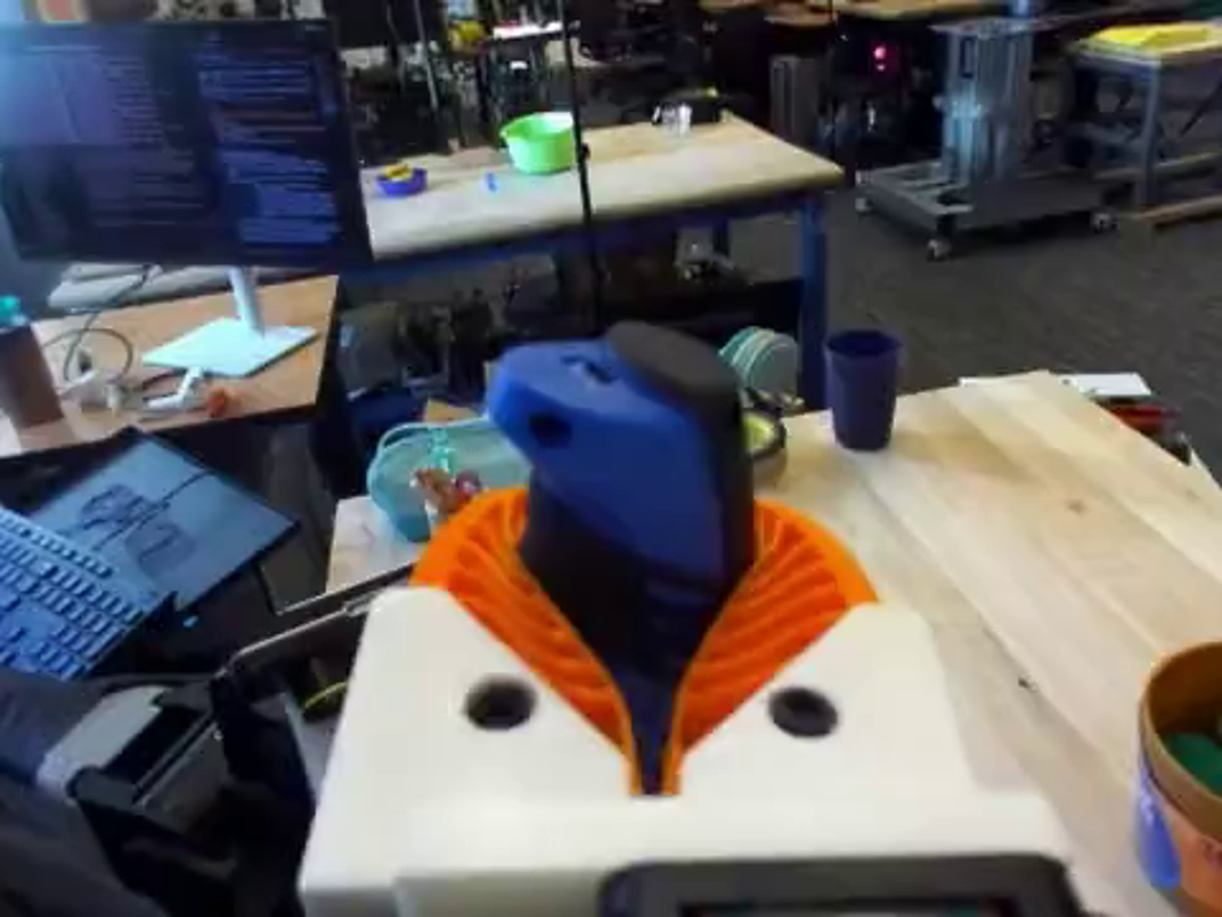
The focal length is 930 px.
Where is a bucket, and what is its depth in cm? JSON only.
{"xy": [540, 141], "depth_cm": 245.1}
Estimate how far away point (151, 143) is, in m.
1.434
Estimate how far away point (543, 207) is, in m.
2.227
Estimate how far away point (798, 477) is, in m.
0.908
